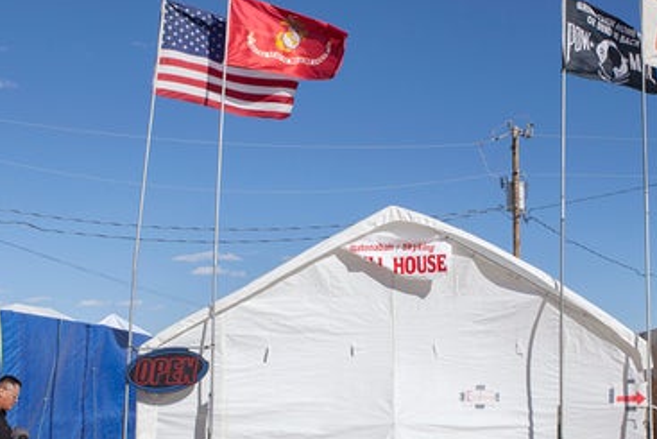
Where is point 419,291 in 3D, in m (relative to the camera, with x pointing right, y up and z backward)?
(1.10, -0.85, -10.98)

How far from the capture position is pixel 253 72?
38.2 feet

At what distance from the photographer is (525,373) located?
1078 cm

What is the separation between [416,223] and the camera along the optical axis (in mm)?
10991

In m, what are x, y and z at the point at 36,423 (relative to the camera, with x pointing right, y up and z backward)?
(-3.84, -2.71, -12.89)

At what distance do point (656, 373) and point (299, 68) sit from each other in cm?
791

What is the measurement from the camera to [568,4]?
11.3 meters

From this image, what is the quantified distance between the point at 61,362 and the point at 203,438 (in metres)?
3.55

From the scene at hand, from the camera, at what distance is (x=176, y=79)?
11.5m

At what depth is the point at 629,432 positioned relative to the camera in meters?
10.6

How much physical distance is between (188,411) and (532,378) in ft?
13.2

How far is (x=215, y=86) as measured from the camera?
38.1ft

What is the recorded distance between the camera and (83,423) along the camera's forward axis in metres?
14.5

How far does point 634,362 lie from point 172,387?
5423mm

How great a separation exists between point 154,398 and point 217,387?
29.1 inches

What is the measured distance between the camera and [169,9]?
38.0 feet

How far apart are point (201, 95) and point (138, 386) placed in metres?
3.52

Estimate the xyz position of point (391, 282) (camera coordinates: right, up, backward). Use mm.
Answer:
(758, -742, -11007)
